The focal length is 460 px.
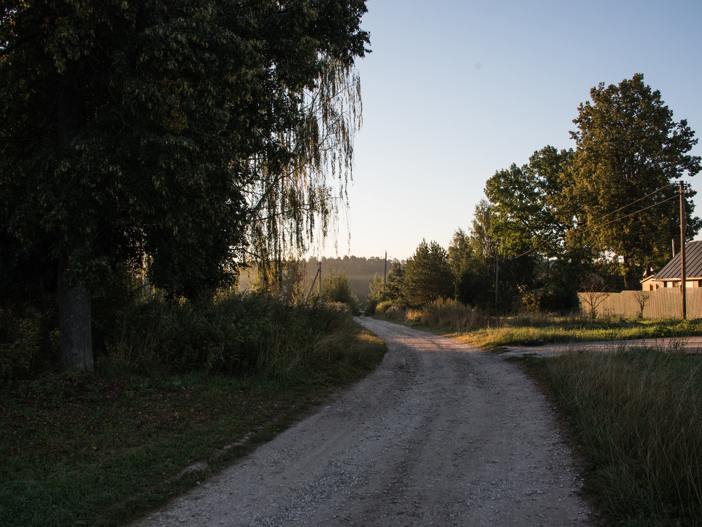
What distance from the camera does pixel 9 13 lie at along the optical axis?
772 centimetres

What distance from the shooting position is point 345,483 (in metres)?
4.98

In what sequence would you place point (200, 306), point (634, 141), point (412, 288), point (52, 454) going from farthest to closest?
point (412, 288)
point (634, 141)
point (200, 306)
point (52, 454)

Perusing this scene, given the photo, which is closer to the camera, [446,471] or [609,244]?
[446,471]

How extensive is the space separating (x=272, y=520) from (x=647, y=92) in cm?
3967

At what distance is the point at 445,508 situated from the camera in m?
4.29

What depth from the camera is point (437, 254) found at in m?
40.7

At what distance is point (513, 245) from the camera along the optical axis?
45413 mm

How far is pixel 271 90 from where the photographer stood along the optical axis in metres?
9.48

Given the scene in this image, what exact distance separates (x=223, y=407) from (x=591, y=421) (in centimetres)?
562

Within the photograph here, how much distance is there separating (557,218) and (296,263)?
115 ft

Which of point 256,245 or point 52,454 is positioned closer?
point 52,454

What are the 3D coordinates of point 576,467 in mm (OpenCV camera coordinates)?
(2531, 2289, 5048)

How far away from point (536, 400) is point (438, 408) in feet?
6.18

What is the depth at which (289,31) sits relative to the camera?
9501 mm

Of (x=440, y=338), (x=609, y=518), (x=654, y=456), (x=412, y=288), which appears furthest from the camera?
(x=412, y=288)

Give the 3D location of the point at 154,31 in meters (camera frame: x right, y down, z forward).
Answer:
(-2.93, -3.45, 6.94)

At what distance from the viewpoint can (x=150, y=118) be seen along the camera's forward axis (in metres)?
7.25

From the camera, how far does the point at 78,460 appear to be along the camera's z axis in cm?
543

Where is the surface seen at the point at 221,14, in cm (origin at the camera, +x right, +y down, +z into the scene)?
(-234, -449, 837)

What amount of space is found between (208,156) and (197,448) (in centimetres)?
465

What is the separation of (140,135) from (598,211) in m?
34.3

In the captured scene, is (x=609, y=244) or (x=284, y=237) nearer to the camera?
(x=284, y=237)
